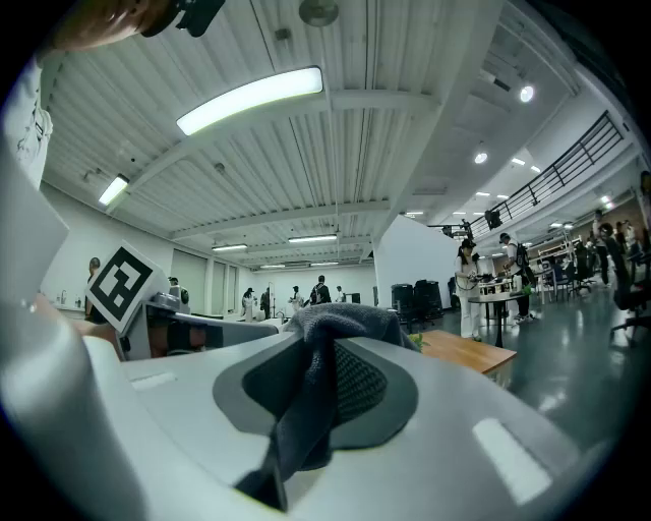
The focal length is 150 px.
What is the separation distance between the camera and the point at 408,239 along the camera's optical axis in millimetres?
4675

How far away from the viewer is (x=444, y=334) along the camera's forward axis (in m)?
1.25

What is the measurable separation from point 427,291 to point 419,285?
1.003 feet

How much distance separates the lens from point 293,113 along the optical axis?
110.1 centimetres

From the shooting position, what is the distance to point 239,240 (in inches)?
177.14

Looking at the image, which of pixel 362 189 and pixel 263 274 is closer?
pixel 362 189

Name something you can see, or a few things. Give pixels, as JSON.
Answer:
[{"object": "cloth", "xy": [331, 340]}]

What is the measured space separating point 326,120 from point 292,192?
1.39 m

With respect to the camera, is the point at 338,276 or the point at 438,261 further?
the point at 338,276

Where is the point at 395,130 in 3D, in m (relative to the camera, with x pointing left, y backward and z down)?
(-0.842, -1.391, -1.440)

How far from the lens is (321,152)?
5.758ft

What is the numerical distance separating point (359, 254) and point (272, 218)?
3.68 meters

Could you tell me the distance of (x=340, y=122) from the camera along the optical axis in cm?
134.1

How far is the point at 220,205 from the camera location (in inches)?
104.09

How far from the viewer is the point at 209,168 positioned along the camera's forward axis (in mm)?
1743

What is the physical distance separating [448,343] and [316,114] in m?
2.52

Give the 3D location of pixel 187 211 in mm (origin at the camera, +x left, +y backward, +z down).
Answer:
(2907, -2630, -955)

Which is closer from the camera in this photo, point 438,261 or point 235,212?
point 235,212
